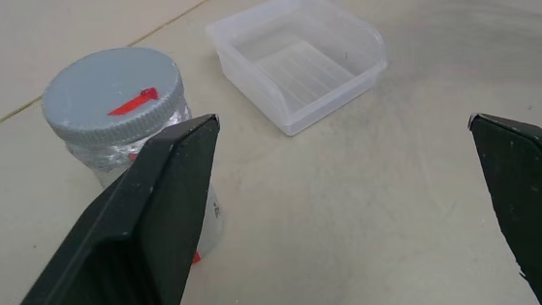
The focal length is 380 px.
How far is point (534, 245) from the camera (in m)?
0.074
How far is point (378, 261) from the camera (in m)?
0.195
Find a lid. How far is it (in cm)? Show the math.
Location: (115, 94)
Opposite edges: (45, 114), (180, 80)
Apparent span = √((180 - 45)² + (114 - 80)²) = 139 px
Real span ≈ 4.7 cm
Distance = focal length · real span / apparent span = 380 · 4.7 / 139 = 12.8 cm
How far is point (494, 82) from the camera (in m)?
0.300
